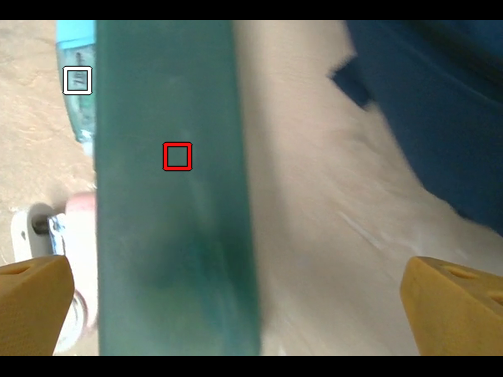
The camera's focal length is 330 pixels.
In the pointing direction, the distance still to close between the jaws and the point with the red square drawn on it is 6.4 cm.
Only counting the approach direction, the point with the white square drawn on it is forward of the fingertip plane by 9.8 cm.
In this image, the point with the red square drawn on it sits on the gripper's left.
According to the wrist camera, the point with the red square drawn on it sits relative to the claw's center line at 0.4 cm up.
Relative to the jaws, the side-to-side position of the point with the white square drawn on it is 8.3 cm left.
